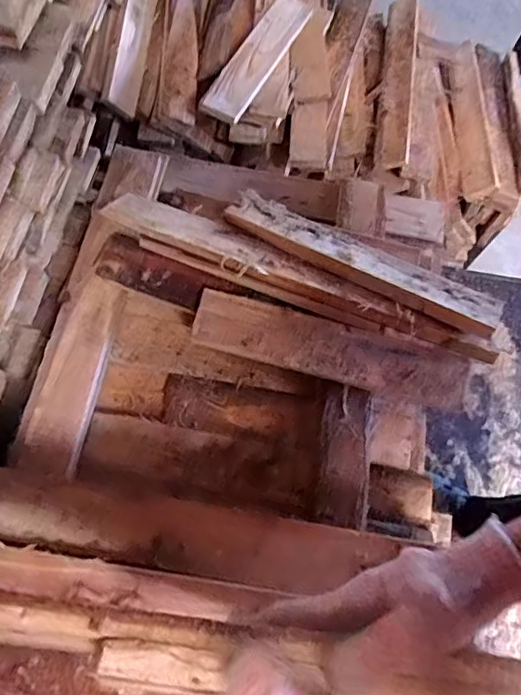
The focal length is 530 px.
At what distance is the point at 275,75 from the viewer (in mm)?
887

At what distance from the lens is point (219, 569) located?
0.533 meters

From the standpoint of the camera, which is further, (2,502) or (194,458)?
(194,458)

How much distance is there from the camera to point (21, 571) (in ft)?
1.656

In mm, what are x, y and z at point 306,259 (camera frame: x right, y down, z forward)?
(54, -104, 619)

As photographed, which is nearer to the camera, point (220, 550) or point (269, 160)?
point (220, 550)

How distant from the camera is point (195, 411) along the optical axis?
644 mm

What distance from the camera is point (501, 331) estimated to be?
115.9cm

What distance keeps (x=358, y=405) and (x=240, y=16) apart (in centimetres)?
77.8

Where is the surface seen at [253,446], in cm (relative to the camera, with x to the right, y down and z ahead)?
(-0.8, 11.4, 63.6)

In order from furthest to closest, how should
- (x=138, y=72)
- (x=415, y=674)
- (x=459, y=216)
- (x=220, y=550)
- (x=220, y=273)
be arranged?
(x=459, y=216)
(x=138, y=72)
(x=220, y=273)
(x=220, y=550)
(x=415, y=674)

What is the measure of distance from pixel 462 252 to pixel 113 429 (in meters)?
0.960

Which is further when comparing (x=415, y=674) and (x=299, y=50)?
(x=299, y=50)

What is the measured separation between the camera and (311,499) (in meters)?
0.615

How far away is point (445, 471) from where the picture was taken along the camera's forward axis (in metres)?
1.072

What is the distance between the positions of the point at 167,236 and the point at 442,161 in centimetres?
69.7

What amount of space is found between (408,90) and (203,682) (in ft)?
3.579

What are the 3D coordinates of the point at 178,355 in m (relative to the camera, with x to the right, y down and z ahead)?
(-0.102, 0.009, 0.667)

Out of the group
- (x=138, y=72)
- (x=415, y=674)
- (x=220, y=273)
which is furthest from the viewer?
(x=138, y=72)

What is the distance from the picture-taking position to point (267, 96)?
872 mm

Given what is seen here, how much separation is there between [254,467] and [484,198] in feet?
2.348

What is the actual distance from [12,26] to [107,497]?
0.432 metres

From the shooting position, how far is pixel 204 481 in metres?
0.620
